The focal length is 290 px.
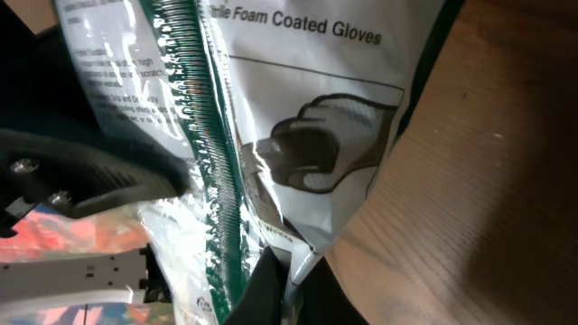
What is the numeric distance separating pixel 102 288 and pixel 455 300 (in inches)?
15.55

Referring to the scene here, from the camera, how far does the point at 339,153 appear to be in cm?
7.0

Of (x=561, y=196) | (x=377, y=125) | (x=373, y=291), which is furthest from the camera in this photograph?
(x=373, y=291)

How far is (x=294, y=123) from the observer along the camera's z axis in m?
0.069

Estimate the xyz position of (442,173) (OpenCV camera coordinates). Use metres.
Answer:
(0.116, 0.009, 0.217)

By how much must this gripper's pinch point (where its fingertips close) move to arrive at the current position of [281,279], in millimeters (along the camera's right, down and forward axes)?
(-1, -5, -21)

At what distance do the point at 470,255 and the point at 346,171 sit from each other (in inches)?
6.94

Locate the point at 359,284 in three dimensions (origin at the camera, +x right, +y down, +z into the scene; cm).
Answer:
(7.1, 11.9, 28.0)

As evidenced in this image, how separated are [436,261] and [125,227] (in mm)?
1123

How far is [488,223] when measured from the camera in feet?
0.614

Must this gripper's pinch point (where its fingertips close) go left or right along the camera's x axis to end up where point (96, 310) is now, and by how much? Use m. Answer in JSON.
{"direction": "left", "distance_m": 0.787}

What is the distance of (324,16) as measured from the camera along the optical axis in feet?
0.201

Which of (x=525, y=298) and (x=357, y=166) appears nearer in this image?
(x=357, y=166)

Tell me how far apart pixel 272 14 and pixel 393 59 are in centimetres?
2.8

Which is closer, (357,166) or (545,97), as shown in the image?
(357,166)

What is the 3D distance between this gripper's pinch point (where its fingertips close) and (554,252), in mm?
160

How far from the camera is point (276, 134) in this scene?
0.229 feet

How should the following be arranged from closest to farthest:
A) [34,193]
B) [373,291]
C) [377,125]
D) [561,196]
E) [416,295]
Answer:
[377,125] → [34,193] → [561,196] → [416,295] → [373,291]

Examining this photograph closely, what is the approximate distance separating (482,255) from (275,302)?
0.183m

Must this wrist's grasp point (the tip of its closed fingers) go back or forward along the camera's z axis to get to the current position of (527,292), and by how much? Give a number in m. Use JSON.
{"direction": "forward", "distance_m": 0.072}

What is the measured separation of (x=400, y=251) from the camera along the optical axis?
0.243 m

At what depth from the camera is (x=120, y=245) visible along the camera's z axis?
109.0cm

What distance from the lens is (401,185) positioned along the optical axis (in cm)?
24.8

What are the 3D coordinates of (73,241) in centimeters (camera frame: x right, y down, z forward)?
(-74.5, 28.1, 101.6)

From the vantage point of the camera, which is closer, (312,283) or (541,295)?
(312,283)

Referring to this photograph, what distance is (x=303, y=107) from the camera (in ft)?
0.224

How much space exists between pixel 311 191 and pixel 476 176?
17.5 centimetres
